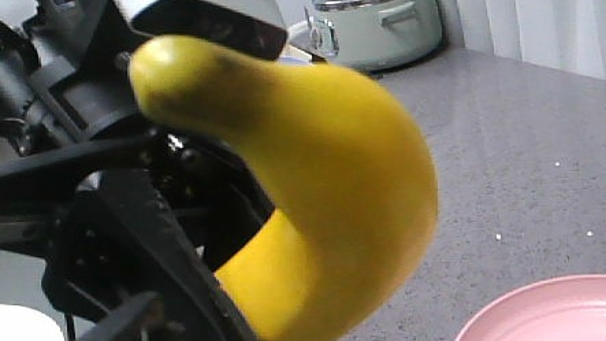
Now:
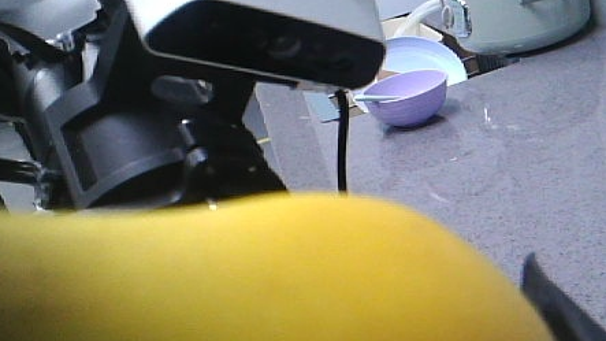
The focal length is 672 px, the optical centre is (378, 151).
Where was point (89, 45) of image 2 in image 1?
[35, 35]
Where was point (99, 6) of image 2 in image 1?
[37, 3]
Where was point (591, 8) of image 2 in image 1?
[443, 29]
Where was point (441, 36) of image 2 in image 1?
[309, 56]
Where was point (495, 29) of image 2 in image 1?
[360, 48]
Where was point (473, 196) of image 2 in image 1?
hidden
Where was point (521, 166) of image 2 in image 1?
hidden
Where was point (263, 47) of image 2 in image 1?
[201, 29]
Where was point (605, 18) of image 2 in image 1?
[455, 38]
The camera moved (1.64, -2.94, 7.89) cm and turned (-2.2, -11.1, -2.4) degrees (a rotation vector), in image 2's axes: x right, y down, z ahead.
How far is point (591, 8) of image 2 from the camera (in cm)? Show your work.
In image 1: (443, 29)
Lens distortion: small
Without the rotation = (443, 29) rotated by (2.2, 11.1, 2.4) degrees = (586, 2)
Disparity in y = 2 - 8 = -6 px, too small to triangulate
Estimated depth: about 122.7 cm
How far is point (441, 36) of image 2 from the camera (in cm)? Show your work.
In image 1: (309, 56)
Lens distortion: small
Without the rotation = (309, 56) rotated by (2.2, 11.1, 2.4) degrees = (444, 29)
Disparity in y = 29 - 36 = -7 px, too small to triangulate
Estimated depth: about 140.2 cm
